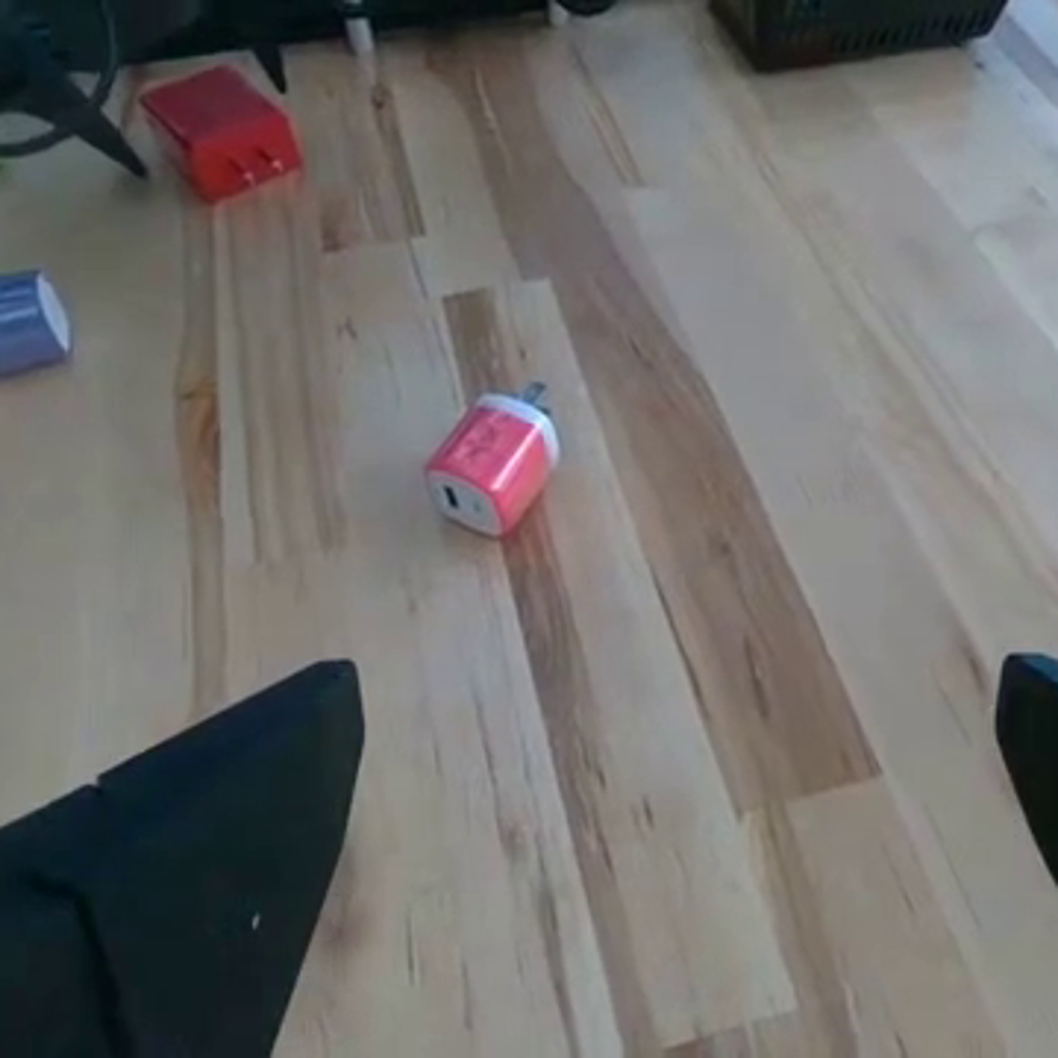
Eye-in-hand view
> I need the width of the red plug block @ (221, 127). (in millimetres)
Probably around 50 mm.
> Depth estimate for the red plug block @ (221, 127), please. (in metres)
Somewhere near 0.404 m.
